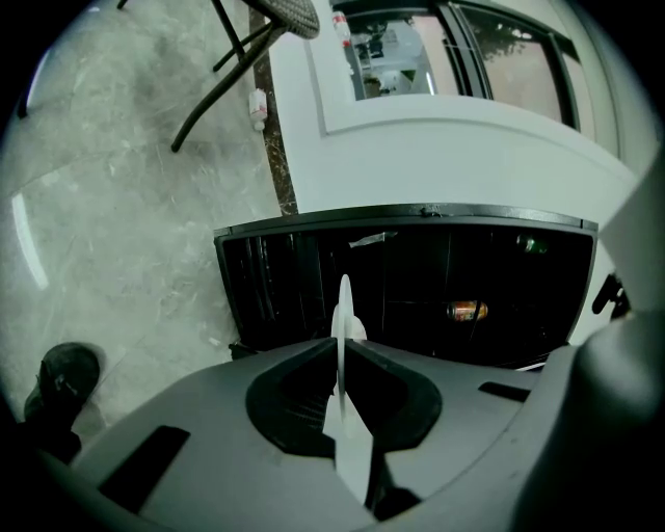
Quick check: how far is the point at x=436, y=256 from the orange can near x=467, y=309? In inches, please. 7.4 in.
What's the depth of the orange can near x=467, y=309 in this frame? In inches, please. 14.7 in.
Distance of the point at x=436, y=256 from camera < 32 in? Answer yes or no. Yes.
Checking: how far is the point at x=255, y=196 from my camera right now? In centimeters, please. 54.7 cm.
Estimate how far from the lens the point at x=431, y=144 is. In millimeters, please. 408 mm.
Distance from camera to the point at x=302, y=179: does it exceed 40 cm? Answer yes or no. Yes.
